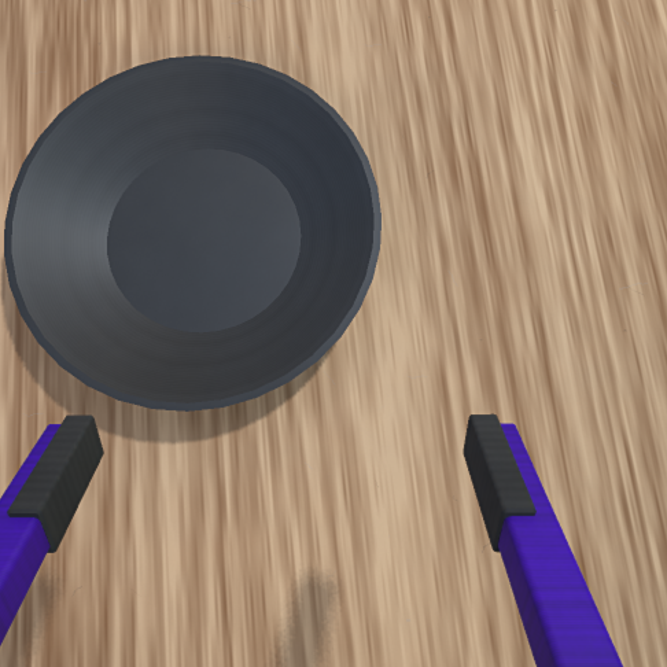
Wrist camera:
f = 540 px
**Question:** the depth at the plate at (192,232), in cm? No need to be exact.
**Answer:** ~23 centimeters

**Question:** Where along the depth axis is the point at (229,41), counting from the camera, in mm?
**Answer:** ~252 millimeters

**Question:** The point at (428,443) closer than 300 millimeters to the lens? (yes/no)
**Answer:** yes

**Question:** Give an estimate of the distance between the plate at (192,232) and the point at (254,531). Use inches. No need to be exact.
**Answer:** ~5 inches

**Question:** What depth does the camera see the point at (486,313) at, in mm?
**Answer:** ~231 millimeters

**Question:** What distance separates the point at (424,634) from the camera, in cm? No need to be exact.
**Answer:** ~21 centimeters

